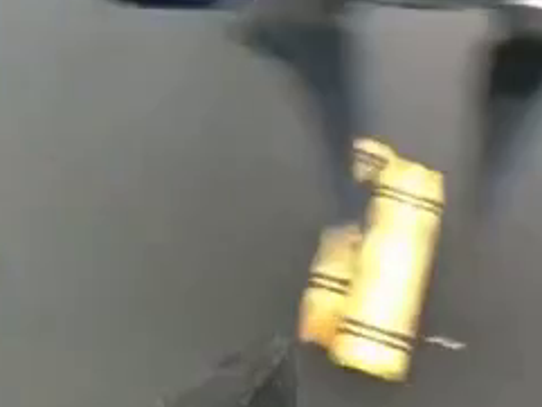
The surface at 192,55 vs the surface at 376,147, which is nearer the lens? The surface at 376,147.
Depth to the surface at 109,275, please. Report lengths in mm. No need to be exact. 264 millimeters.
Estimate depth: the surface at 466,167. Report lengths in mm. No need to be exact. 291 millimeters.
I'd like to know the distance between the surface at 376,147 and the surface at 192,55. Report lengths in mm. No need to be exact. 99 millimeters.
